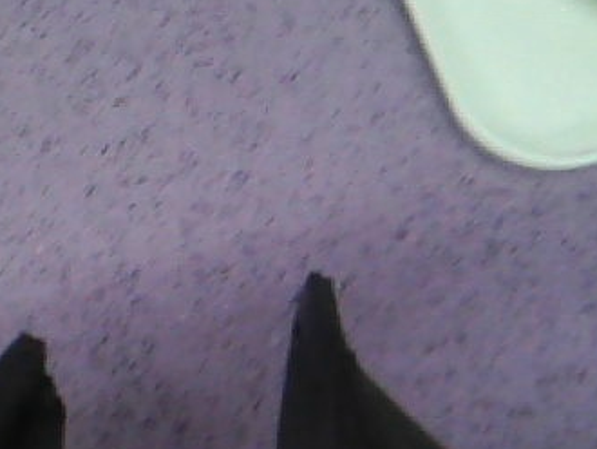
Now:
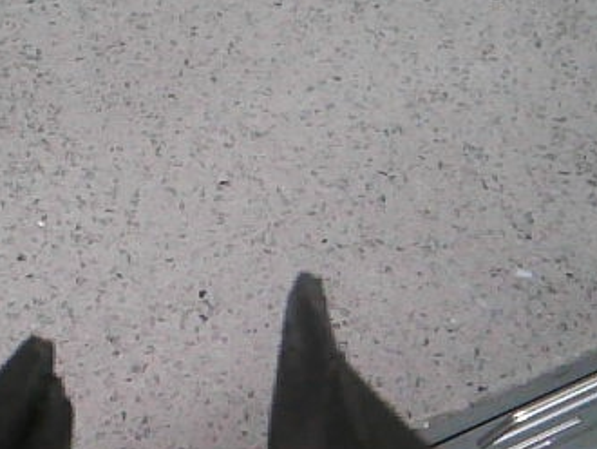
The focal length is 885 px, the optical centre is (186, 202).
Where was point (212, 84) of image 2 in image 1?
hidden
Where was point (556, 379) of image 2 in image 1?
out of view
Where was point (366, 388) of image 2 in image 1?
on the gripper
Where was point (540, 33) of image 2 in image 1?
out of view
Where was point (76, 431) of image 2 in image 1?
out of view
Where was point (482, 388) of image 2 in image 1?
out of view
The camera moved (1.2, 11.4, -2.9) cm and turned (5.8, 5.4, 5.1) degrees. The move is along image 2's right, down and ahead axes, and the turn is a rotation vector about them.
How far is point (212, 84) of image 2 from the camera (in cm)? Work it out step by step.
Match in image 1: hidden, so can't triangulate
Depth ≈ 32.2 cm
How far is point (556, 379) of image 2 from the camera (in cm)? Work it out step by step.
Match in image 1: out of view, so can't triangulate
Depth ≈ 27.2 cm
